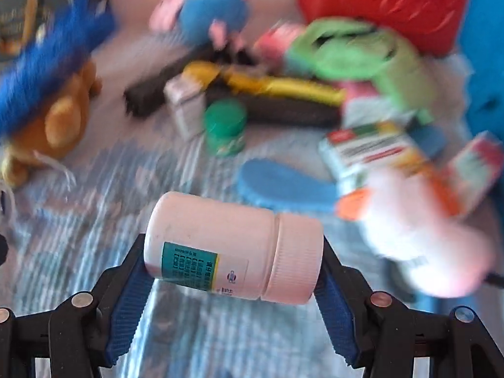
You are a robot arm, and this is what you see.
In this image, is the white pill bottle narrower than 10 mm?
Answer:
Nope
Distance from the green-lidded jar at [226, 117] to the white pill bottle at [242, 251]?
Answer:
I get 218 mm.
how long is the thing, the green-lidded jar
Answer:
close to 58 mm
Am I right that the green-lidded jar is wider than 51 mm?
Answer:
Nope
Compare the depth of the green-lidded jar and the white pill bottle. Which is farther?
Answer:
I'd go with the green-lidded jar.
